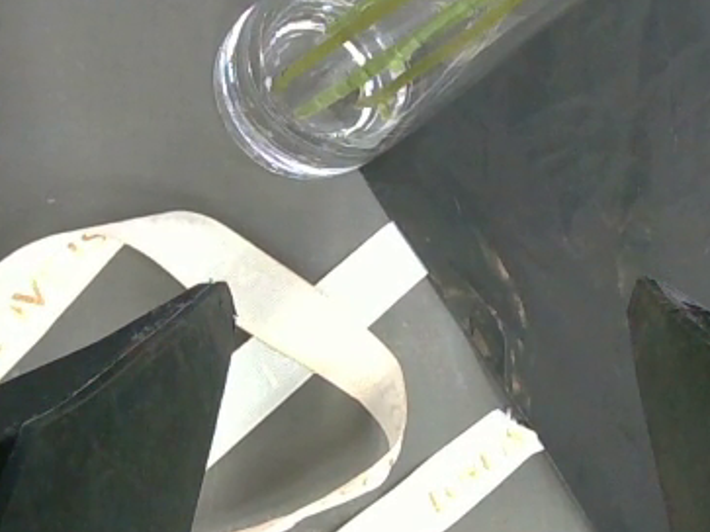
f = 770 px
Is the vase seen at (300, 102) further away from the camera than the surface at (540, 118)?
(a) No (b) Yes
a
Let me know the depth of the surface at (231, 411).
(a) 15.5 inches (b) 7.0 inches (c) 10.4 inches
c
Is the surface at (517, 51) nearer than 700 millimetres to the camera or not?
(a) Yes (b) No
a
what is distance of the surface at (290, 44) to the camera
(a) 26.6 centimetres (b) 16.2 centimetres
a
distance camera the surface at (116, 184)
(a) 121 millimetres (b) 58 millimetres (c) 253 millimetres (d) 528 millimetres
c
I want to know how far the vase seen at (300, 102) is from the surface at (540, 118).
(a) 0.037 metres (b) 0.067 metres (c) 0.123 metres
c
